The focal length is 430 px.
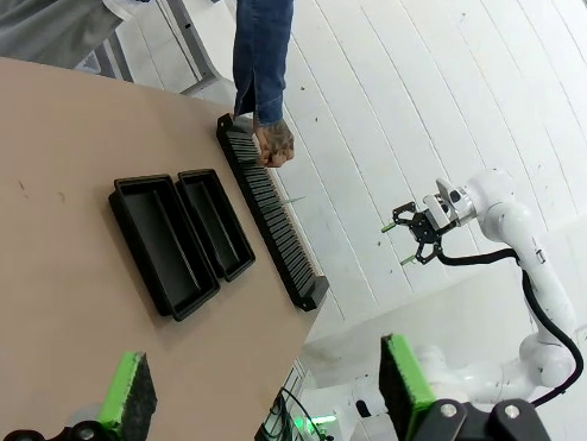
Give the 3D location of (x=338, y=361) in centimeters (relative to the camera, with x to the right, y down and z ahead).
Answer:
(23.9, 74.7, 218.9)

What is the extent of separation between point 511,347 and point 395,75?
4.923 ft

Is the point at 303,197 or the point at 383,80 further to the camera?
the point at 303,197

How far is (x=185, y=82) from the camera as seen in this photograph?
7.550 ft

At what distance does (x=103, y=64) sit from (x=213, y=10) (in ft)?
3.391

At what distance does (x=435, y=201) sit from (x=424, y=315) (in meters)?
1.291

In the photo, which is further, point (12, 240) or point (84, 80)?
point (84, 80)

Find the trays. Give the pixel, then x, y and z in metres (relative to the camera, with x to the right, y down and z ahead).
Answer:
(184, 237), at (-0.159, 0.024, 0.616)

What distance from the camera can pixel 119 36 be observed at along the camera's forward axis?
7.753 feet

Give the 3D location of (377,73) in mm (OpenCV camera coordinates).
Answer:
(413, -718, 1996)

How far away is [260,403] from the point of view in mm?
642

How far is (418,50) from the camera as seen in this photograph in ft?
6.336

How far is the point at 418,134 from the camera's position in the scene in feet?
6.502

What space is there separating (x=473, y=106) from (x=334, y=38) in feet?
2.502

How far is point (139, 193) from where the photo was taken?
1.872 ft

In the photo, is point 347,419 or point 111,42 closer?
point 347,419

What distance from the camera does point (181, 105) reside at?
83.0cm

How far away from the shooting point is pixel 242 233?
0.778 m
